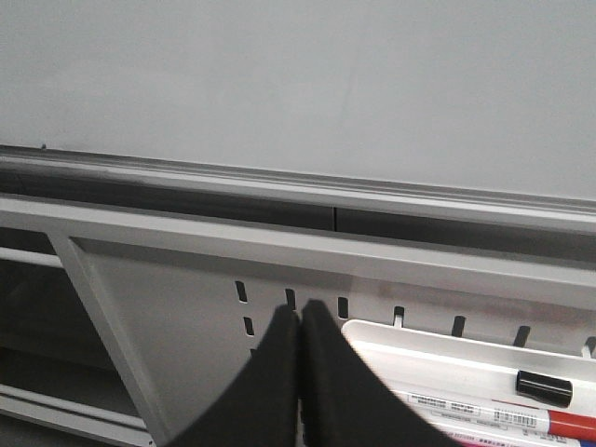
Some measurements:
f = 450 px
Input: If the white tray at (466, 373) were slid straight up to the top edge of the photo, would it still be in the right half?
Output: yes
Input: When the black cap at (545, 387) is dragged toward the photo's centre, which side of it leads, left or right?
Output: left
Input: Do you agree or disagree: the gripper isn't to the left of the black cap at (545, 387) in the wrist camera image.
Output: disagree
